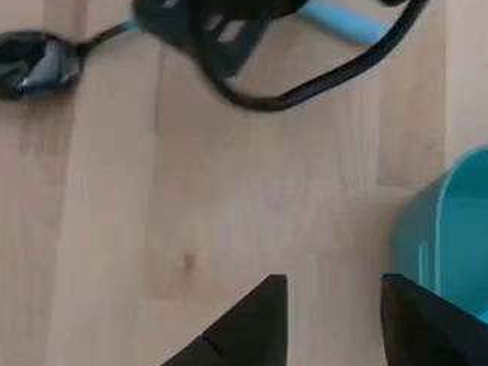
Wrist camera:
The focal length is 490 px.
How far laterally do the gripper fingers have to travel to be aligned with the black spoon at (23, 64)?
(A) 5.9 inches right
(B) 5.9 inches left
Answer: B
what sideways move puts the gripper in line with the light-blue handle at (345, 23)?
(A) 1.1 inches right
(B) 1.1 inches left
Answer: A
Along the gripper's pointing direction, how far is the fingertip plane from the black spoon at (23, 64)?
(A) 4.0 inches
(B) 11.6 inches
(C) 6.8 inches
(D) 19.9 inches
Answer: C
